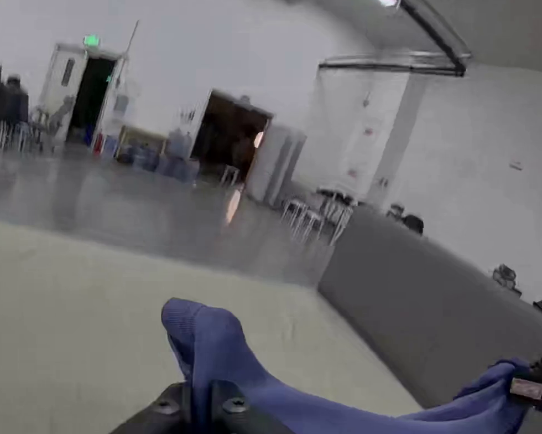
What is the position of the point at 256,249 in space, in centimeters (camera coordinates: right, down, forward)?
(-17.5, 40.0, 384.4)

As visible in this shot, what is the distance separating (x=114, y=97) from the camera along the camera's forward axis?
561.9cm

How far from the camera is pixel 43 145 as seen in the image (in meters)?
4.690

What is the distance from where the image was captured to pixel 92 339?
64.1 centimetres

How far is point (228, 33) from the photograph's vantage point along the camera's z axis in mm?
6383

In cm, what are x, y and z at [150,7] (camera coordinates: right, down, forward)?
(-224.3, -452.7, 543.2)

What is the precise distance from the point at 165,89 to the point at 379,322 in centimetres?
642.9

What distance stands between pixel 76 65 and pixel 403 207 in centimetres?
805.8

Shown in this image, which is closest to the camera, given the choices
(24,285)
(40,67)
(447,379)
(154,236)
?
(24,285)

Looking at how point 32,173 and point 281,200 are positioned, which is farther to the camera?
point 281,200

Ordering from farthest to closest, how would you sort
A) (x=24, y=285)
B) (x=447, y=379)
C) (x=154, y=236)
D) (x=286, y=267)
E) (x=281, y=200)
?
1. (x=281, y=200)
2. (x=286, y=267)
3. (x=154, y=236)
4. (x=447, y=379)
5. (x=24, y=285)

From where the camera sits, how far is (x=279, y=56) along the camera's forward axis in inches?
279.54

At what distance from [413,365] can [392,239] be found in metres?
0.532

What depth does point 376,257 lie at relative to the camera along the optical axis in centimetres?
137.9

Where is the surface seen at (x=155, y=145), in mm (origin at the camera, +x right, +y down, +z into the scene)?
(-2299, -1504, 6020)

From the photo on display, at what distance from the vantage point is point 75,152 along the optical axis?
5115mm

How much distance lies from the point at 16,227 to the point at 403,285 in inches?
61.61

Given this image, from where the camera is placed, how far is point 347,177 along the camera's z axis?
8568 mm

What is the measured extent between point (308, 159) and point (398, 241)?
723.7 centimetres

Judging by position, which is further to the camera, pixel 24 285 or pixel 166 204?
pixel 166 204

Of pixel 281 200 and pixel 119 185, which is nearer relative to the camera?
pixel 119 185

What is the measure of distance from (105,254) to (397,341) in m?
1.207

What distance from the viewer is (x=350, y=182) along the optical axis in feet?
27.648
